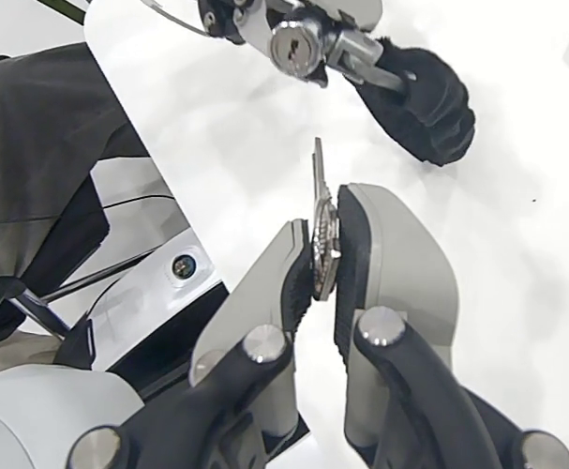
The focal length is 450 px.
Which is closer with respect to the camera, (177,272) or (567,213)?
(567,213)

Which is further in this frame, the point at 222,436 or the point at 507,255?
the point at 507,255

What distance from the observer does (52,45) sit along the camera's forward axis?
1.527m

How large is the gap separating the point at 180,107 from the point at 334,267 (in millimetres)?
475

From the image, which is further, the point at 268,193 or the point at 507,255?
the point at 268,193

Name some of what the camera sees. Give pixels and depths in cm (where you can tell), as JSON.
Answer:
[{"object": "silver key", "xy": [320, 213]}, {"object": "lock", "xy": [298, 49], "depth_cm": 16.0}]

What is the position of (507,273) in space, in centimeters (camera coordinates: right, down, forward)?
(20.2, 3.7, 39.0)

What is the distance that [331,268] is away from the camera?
110 mm

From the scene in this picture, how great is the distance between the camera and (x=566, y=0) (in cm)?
37.2

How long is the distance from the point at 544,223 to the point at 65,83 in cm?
65.7

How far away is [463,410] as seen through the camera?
0.071 metres

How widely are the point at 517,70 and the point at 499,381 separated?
0.291m

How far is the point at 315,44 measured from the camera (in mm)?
157

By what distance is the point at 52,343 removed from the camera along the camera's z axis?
38.85 inches

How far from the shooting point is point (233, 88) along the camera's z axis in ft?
1.672

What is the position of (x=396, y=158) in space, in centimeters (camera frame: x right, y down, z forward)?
(10.9, -7.5, 43.4)

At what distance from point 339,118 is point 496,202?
17.8 centimetres

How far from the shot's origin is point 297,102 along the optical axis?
0.477 meters
